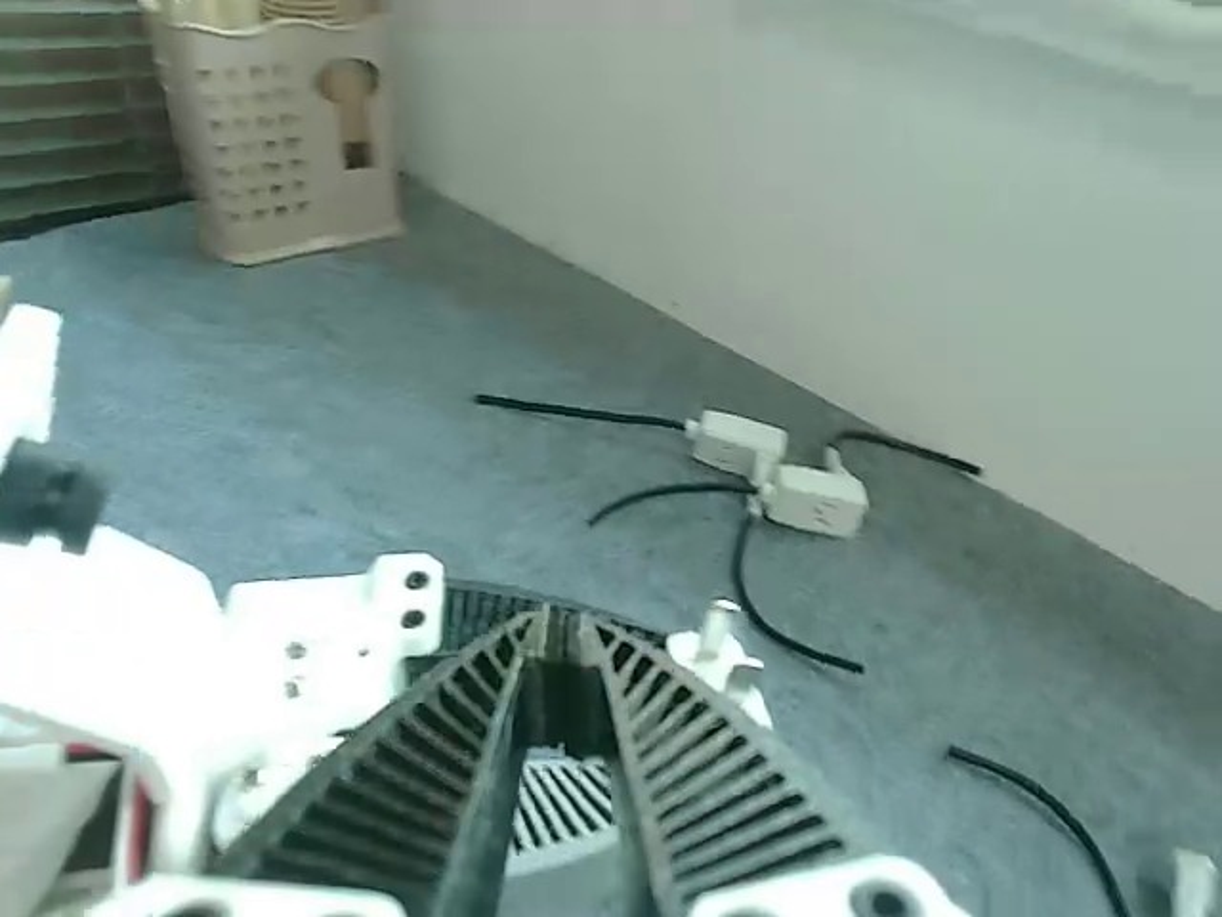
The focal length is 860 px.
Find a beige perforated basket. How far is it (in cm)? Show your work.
Position in the image: (287, 134)
Edge pixels: (173, 134), (392, 119)
Apparent span = √((392 - 173)² + (134 - 119)²) = 220 px
True span ≈ 16.1 cm
Distance from the camera = focal length × true span / apparent span = 860 × 16.1 / 220 = 62.9 cm
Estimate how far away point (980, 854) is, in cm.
36.9
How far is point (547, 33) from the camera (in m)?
0.680
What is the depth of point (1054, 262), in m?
0.492
